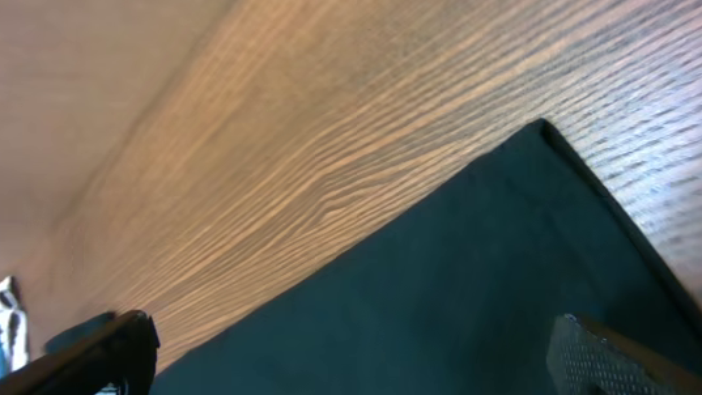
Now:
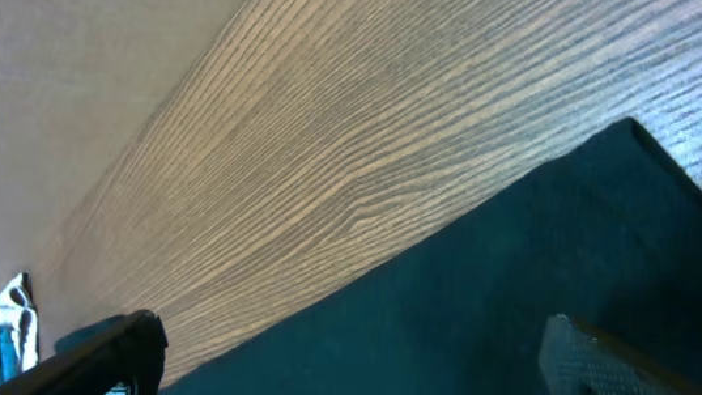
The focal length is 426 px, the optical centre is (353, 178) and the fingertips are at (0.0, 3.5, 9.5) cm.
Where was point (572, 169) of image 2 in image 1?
[498, 161]
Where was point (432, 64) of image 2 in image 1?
[387, 73]
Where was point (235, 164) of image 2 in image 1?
[217, 164]
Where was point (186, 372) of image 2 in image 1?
[175, 359]
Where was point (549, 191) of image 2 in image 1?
[481, 182]
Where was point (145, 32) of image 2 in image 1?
[128, 44]
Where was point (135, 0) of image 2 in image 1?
[118, 15]
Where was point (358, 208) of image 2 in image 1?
[328, 201]
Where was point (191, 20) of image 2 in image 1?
[172, 32]
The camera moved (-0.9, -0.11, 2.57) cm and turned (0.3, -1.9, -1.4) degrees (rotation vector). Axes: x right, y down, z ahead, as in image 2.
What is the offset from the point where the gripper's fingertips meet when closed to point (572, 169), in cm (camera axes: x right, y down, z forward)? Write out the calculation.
In image 1: (498, 161)
Lens distortion: small
Without the rotation = (498, 161) rotated by (-0.3, 1.9, 1.4) degrees = (514, 167)
Disparity in x = 514 - 572 = -58 px
Pixels from centre = 514 - 353 = 161 px
Depth = (focal length * move right - pixels from centre * move ahead) / disparity = (426 * (-0.9) - 161 * 2.57) / (-58) = (-383.4 - 413.77) / (-58) = -797.17 / (-58) = 13.7 cm
Right of the camera = (x - centre x) * depth / focal length = (572 - 353) * 13.7 / 426 = 7.0 cm
Down from the camera = (y - centre y) * depth / focal length = (169 - 178) * 13.7 / 426 = -0.3 cm
Offset = (right, down, depth) - fingertips = (7.0, -0.3, 13.7) - (0.0, 3.5, 9.5) = (7.0, -3.8, 4.2) cm
Between the fingers? no
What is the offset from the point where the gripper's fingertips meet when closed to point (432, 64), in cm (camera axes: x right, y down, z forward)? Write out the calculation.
In image 1: (387, 73)
Lens distortion: small
Without the rotation = (387, 73) rotated by (-0.3, 1.9, 1.4) degrees = (404, 76)
Disparity in x = 404 - 432 = -28 px
Pixels from centre = 404 - 353 = 51 px
Depth = (focal length * move right - pixels from centre * move ahead) / disparity = (426 * (-0.9) - 51 * 2.57) / (-28) = (-383.4 - 131.07) / (-28) = -514.47 / (-28) = 18.4 cm
Right of the camera = (x - centre x) * depth / focal length = (432 - 353) * 18.4 / 426 = 3.4 cm
Down from the camera = (y - centre y) * depth / focal length = (64 - 178) * 18.4 / 426 = -4.9 cm
Offset = (right, down, depth) - fingertips = (3.4, -4.9, 18.4) - (0.0, 3.5, 9.5) = (3.4, -8.4, 8.9) cm
Between the fingers? no
